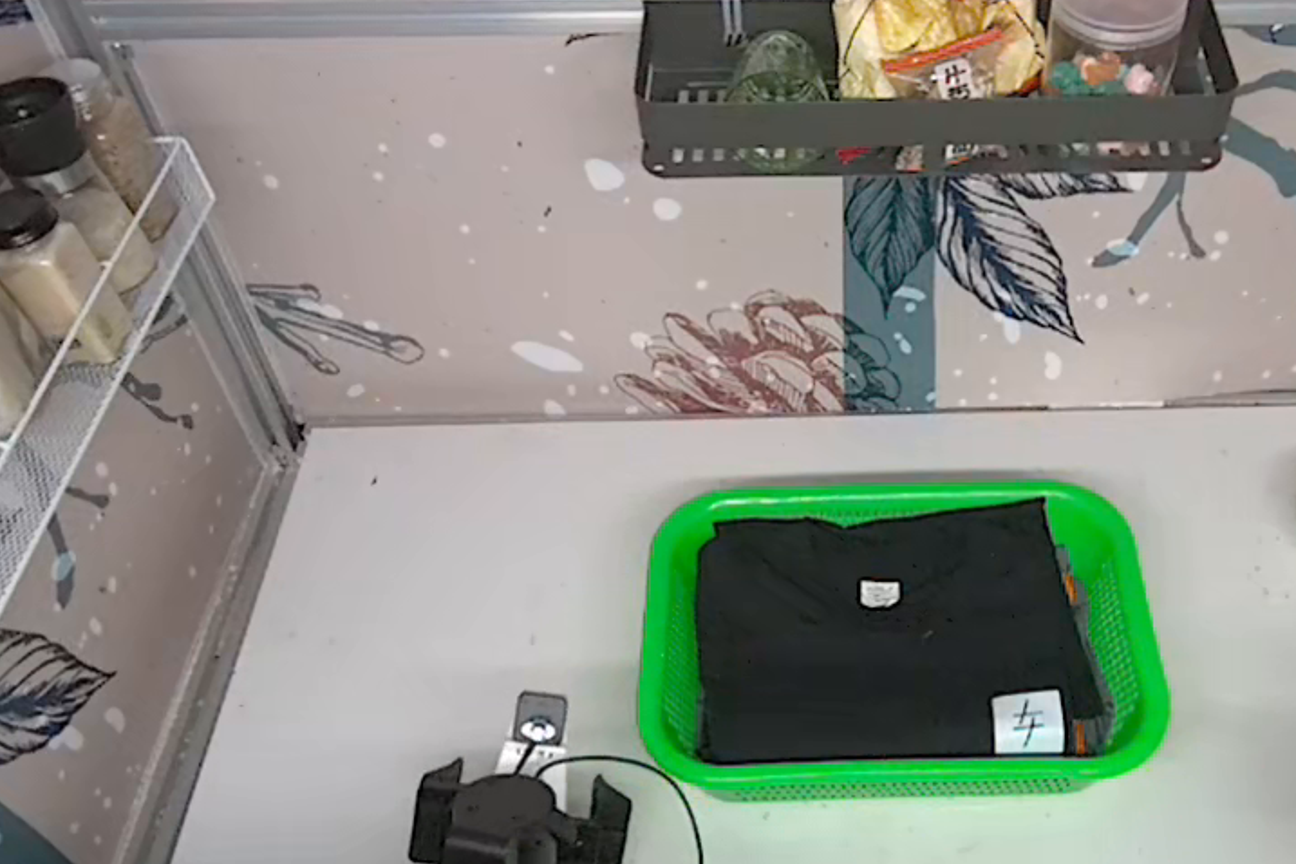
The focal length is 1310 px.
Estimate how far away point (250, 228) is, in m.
1.109
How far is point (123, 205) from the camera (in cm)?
86.4
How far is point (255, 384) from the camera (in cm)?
120.4
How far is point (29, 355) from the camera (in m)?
0.763
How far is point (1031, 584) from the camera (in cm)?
103.3
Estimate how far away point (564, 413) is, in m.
1.269
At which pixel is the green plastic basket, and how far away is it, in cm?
(1114, 541), 103.0 cm
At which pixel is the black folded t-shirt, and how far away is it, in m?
(913, 633), 1.013 m
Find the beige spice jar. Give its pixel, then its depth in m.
(65, 297), 0.784 m
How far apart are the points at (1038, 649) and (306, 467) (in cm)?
69.2
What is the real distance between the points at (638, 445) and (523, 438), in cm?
10.7
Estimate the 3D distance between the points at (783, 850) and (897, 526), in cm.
27.1
